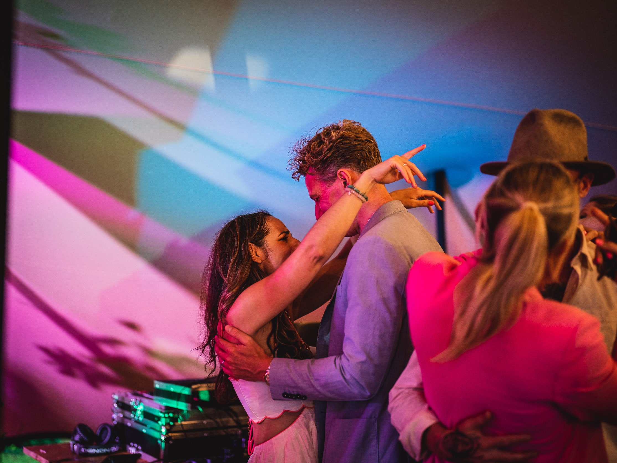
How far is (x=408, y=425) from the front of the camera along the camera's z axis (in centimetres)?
106

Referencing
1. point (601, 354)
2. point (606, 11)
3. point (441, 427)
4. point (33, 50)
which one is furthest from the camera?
point (33, 50)

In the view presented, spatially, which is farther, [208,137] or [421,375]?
[208,137]

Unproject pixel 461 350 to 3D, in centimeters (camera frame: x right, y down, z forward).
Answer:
(32, 24, 91)

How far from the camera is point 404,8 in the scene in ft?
9.00

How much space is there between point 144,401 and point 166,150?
1.96 meters

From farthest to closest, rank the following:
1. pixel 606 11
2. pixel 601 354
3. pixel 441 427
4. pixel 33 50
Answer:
pixel 33 50 > pixel 606 11 > pixel 441 427 > pixel 601 354

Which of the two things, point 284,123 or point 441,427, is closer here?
point 441,427

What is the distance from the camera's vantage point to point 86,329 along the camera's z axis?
3392 millimetres

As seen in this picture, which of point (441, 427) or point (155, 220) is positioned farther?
point (155, 220)

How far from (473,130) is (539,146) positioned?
2.76m

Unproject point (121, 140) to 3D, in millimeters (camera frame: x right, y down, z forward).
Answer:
(-1484, -718, 3462)

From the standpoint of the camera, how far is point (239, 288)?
170 centimetres

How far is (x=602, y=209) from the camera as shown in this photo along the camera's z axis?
238 cm

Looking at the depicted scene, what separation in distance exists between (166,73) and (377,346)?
286cm

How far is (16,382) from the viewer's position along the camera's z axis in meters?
3.25

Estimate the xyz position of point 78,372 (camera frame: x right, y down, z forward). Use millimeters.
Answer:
(-1778, 1087, 3362)

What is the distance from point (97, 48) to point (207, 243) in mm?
1659

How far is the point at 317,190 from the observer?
1.91 metres

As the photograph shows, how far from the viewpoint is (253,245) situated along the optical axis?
1.80 meters

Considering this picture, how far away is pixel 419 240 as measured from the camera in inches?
61.2

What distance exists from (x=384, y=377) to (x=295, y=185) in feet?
8.30

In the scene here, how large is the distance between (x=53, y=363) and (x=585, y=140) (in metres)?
3.63
